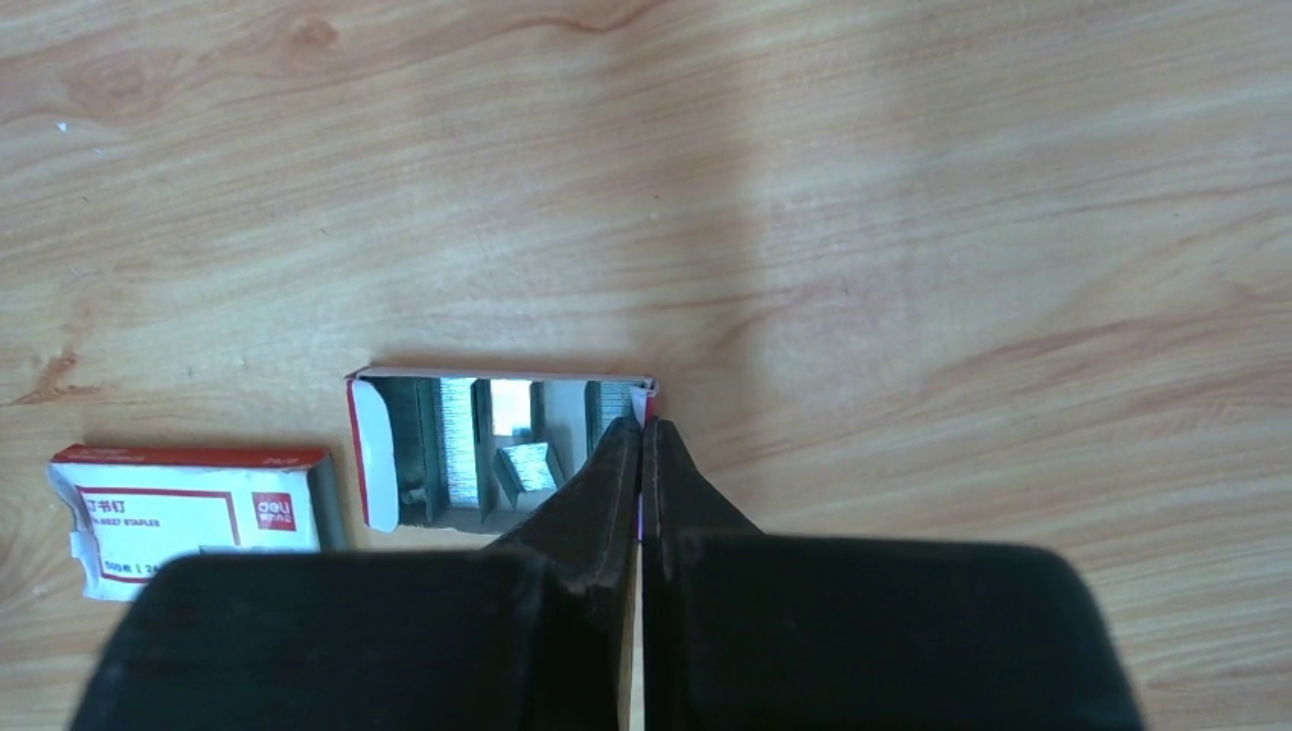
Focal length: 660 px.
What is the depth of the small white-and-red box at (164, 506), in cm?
16.9
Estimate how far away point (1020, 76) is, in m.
0.124
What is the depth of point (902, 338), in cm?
14.0
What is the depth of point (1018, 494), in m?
0.148
